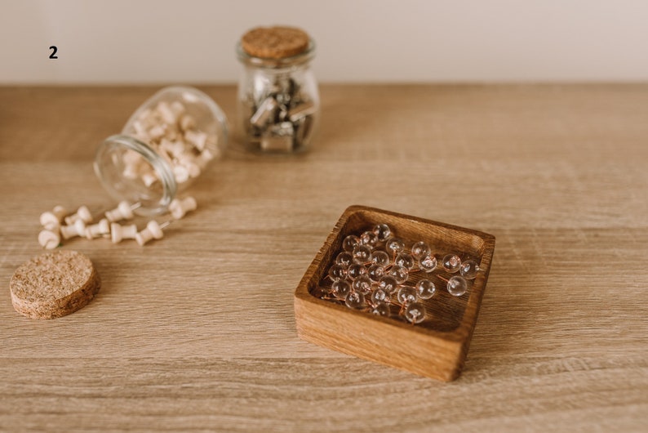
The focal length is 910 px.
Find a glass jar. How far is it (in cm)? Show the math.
Pixel: (162, 148)
Endpoints: (110, 195), (215, 102)
Apparent size = √((215 - 110)² + (195 - 102)²) = 140 px
Real size ≈ 9.4 cm
Depth = focal length × real size / apparent size = 910 × 9.4 / 140 = 61.1 cm
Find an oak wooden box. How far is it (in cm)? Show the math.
Pixel: (391, 333)
Endpoints: (295, 305), (482, 296)
Apparent size = √((482 - 295)² + (305 - 296)²) = 187 px
Real size ≈ 10.0 cm
Depth = focal length × real size / apparent size = 910 × 10.0 / 187 = 48.7 cm
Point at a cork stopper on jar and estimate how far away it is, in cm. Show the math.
Pixel: (275, 42)
Endpoints: (241, 42), (308, 41)
Apparent size = √((308 - 241)² + (42 - 41)²) = 67 px
Real size ≈ 4.7 cm
Depth = focal length × real size / apparent size = 910 × 4.7 / 67 = 63.8 cm
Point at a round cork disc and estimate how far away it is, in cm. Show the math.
Pixel: (54, 284)
Endpoints: (11, 296), (96, 272)
Apparent size = √((96 - 11)² + (296 - 272)²) = 88 px
Real size ≈ 5.1 cm
Depth = focal length × real size / apparent size = 910 × 5.1 / 88 = 52.7 cm
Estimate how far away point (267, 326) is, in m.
0.512
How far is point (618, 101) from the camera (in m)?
0.731
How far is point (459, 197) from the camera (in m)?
0.612
